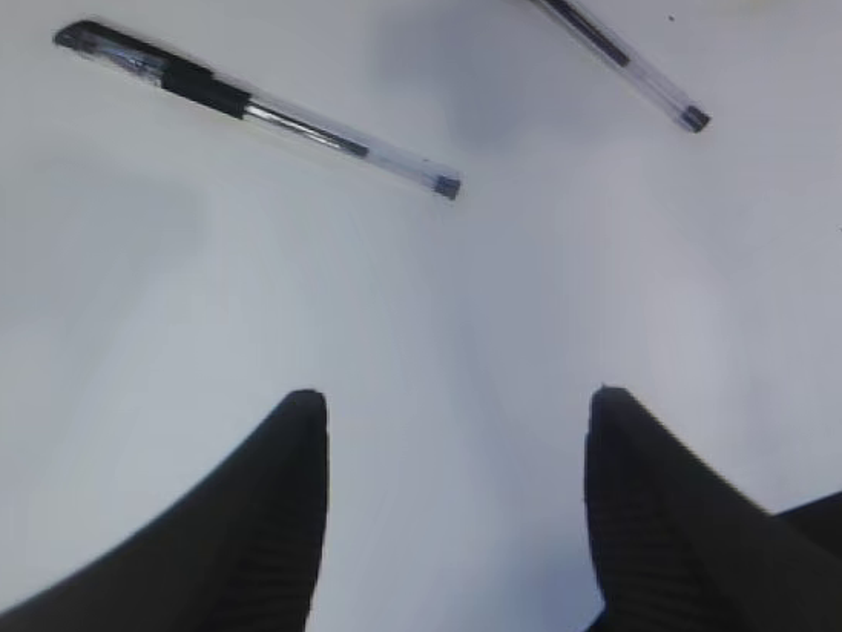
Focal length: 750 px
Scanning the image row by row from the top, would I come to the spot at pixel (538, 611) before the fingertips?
No.
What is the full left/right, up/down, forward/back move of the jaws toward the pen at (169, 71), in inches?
Go 3.9 inches left, 1.3 inches up and 6.7 inches forward.
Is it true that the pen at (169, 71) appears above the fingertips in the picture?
Yes.
